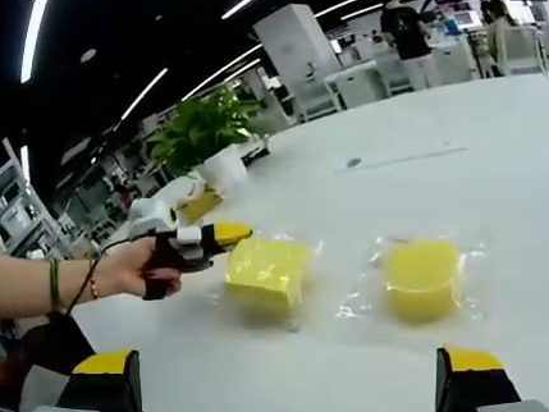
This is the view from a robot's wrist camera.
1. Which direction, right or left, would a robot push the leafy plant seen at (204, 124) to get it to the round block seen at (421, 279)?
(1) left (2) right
(2)
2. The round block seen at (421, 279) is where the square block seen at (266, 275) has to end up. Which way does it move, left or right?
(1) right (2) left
(1)
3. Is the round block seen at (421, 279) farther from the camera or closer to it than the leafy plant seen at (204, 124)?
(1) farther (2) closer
(2)
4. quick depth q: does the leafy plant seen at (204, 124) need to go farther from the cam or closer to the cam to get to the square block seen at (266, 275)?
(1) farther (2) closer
(2)
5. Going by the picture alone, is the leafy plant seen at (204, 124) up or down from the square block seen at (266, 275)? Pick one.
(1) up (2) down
(1)
